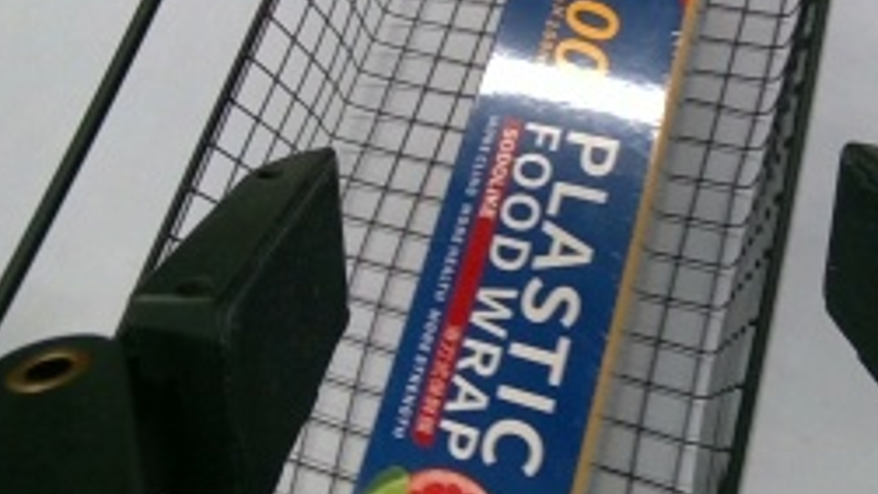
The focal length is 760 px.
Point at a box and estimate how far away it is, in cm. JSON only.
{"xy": [470, 485], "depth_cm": 17.3}
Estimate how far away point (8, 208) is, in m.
0.290
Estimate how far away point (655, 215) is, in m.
0.244
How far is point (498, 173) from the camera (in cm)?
19.7
